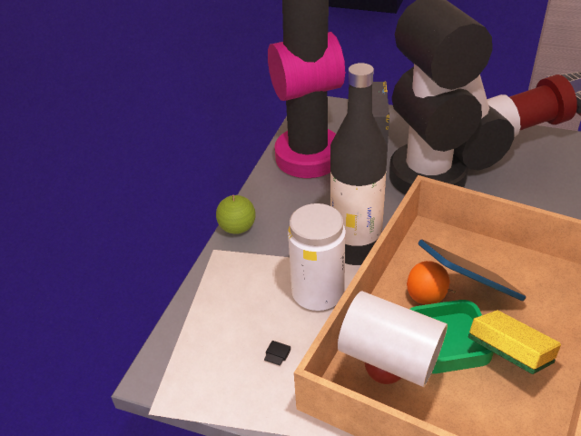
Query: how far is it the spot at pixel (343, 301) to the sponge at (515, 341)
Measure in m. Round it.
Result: 0.21 m
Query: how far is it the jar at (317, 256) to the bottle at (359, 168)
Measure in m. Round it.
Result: 0.13 m
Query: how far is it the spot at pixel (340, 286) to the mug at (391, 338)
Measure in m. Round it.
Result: 0.18 m
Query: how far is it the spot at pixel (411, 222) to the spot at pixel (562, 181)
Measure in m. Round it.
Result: 0.28 m
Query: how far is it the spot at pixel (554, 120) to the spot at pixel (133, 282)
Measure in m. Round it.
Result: 1.45 m
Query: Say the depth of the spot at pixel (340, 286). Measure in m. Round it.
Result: 0.88 m
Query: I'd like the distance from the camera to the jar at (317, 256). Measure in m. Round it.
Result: 0.82 m
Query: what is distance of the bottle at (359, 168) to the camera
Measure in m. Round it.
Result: 0.83 m
